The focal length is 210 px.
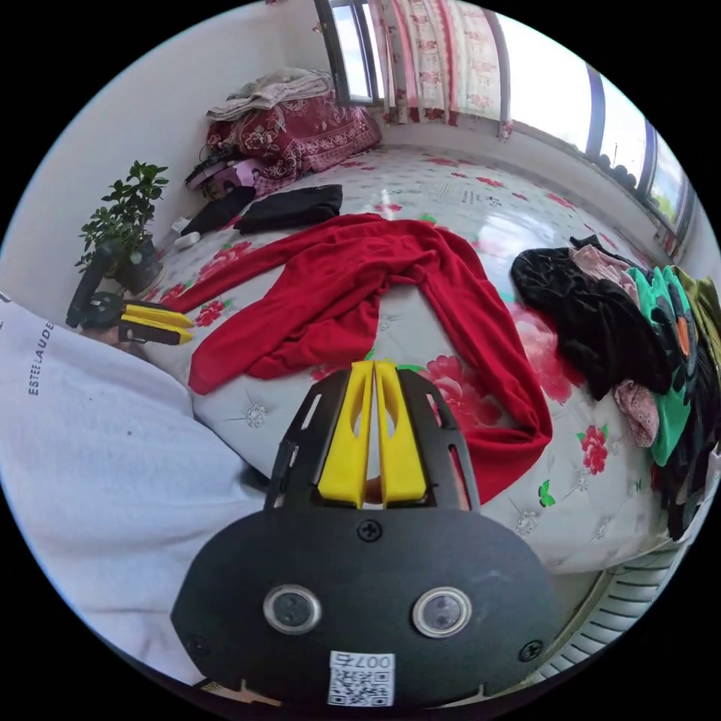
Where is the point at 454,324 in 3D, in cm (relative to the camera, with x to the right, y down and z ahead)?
(14.0, -6.5, 29.4)

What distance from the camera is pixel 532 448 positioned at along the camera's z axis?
0.192 m

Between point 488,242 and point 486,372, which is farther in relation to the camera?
point 488,242

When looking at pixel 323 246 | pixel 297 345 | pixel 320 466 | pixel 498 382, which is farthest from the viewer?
pixel 323 246

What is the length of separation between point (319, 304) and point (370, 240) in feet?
0.670

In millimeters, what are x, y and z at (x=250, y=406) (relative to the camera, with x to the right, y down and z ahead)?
(-155, 55, 269)

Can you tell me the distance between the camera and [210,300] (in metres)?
0.398

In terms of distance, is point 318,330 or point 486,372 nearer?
point 486,372

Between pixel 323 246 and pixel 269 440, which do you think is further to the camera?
pixel 323 246

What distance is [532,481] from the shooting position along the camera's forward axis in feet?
0.607

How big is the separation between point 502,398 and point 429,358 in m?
0.112

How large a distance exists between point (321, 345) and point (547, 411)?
1.074ft

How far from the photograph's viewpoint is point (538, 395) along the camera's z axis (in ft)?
0.723

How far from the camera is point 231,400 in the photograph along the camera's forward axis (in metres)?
0.276

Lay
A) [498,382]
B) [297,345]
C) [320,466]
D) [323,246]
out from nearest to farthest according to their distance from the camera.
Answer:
1. [320,466]
2. [498,382]
3. [297,345]
4. [323,246]

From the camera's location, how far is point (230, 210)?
0.612m

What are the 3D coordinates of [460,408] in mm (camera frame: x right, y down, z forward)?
(126, 51, 245)

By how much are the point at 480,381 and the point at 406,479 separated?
0.807 ft

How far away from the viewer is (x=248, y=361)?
29.6cm

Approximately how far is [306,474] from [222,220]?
0.964m

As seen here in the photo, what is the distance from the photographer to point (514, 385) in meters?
0.236

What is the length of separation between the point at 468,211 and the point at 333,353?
60.8 centimetres

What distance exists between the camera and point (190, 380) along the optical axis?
0.287 m
